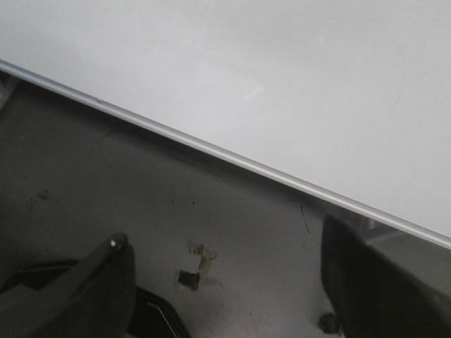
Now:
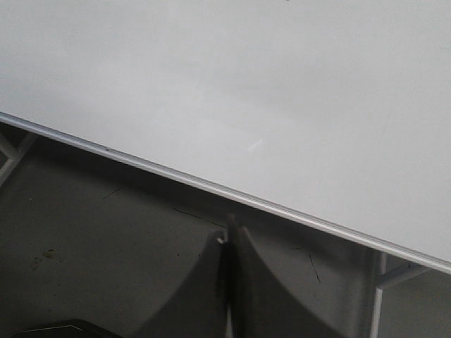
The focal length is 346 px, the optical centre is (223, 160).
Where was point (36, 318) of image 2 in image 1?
[34, 256]
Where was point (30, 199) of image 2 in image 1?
[22, 140]
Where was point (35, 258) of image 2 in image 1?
[30, 199]
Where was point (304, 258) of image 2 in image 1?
[295, 210]
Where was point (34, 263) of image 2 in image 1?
[29, 203]
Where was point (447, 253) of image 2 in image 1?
[442, 227]
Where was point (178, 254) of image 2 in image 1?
[172, 201]
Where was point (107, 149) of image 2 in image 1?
[97, 102]
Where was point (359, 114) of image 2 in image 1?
[371, 82]
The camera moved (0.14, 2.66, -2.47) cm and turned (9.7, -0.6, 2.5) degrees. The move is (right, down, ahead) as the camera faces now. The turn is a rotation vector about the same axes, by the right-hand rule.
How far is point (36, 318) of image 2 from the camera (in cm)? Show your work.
In image 1: (34, 256)
Lens distortion: small
Corrected for the turn = (34, 256) rotated by (-9.7, 0.6, -2.5) degrees = (32, 331)
Parallax in y = 331 − 318 = 13 px
Pixels from centre = 331 − 160 = 171 px
Depth = (focal length × move down − pixels from centre × move ahead) ÷ parallax = (346 × 2.66 − 171 × (-2.47)) ÷ 13 = (920.36 − (-422.37)) ÷ 13 = 1342.73 ÷ 13 = 103.3 cm
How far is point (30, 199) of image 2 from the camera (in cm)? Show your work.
In image 1: (22, 140)
Lens distortion: small
Corrected for the turn = (22, 140) rotated by (-9.7, 0.6, -2.5) degrees = (26, 207)
Parallax in y = 207 − 199 = 8 px, too small to triangulate
Estimated depth ≈ 121.2 cm
